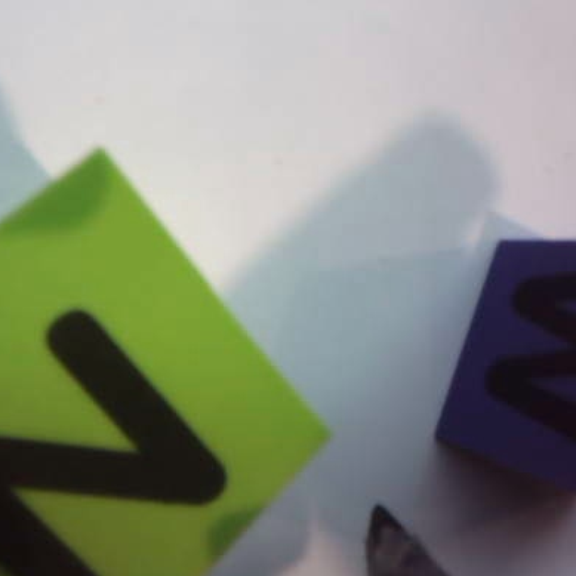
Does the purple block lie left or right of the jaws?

Right, that's it.

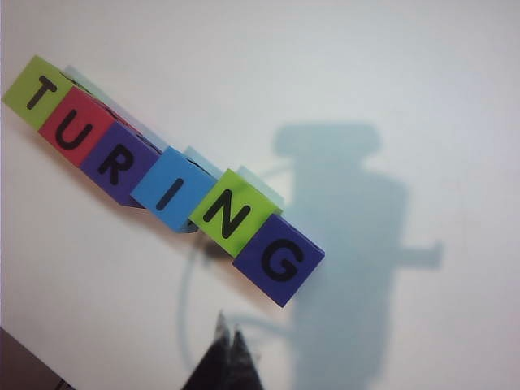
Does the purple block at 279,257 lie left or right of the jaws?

Right, that's it.

